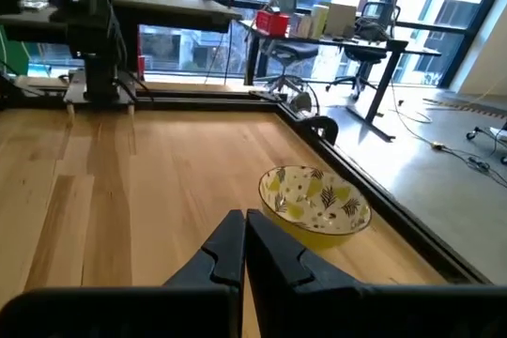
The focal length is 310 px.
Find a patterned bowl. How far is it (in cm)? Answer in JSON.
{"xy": [315, 205], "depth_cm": 37.7}
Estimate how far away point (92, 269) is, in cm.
28.1
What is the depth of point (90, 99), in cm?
56.1
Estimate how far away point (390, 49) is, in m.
2.640
